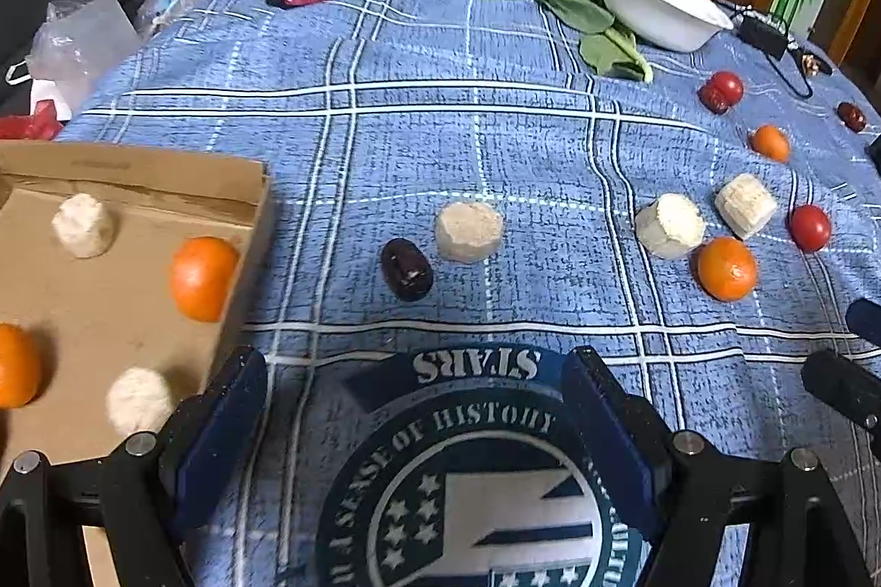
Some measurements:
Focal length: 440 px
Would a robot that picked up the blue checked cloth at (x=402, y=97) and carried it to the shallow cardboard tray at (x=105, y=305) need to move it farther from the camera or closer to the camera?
closer
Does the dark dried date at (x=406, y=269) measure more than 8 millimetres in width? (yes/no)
yes
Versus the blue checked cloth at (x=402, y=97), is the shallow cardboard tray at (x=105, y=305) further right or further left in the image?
left
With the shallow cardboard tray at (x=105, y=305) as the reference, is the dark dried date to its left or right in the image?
right
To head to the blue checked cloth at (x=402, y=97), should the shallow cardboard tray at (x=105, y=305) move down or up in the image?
up
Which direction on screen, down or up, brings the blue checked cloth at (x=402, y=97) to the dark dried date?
down
